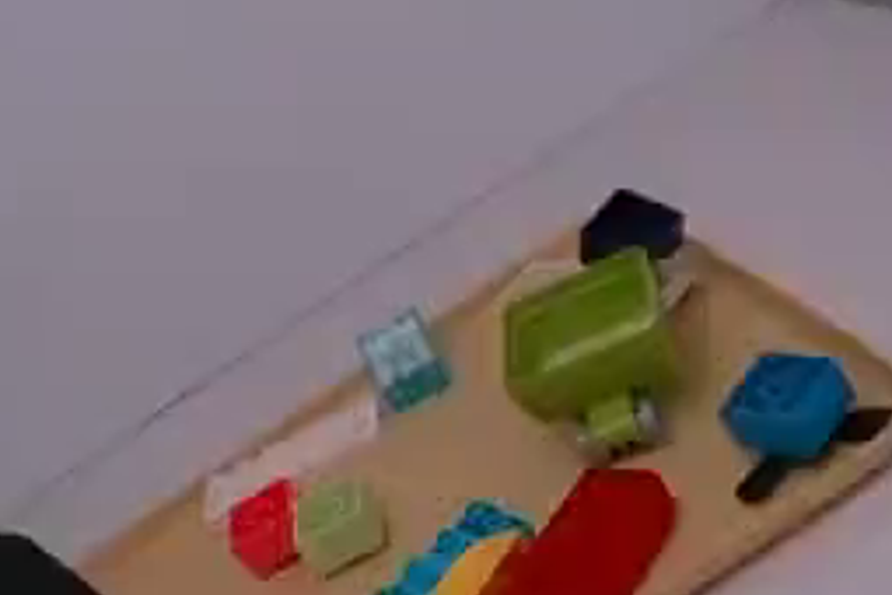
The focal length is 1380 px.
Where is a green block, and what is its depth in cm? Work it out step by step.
Location: (334, 516)
Opposite edges: (294, 540), (379, 506)
Apparent span = sqrt((379 - 294)**2 + (540 - 506)**2) = 92 px
Actual span ~ 3.7 cm
Distance from the camera = focal length * actual span / apparent span = 1380 * 3.7 / 92 = 55.5 cm
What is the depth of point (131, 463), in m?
0.768
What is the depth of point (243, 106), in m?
0.749
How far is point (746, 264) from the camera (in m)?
0.566
